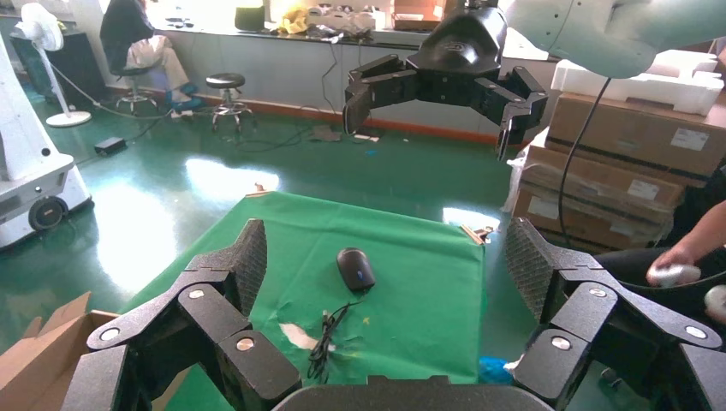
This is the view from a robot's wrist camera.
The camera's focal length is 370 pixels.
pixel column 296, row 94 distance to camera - 9.5 feet
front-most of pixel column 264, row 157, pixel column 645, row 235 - pixel column 645, row 235
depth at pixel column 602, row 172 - 4.6 feet
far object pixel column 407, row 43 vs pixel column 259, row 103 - pixel column 259, row 103
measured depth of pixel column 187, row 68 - 10.1 feet
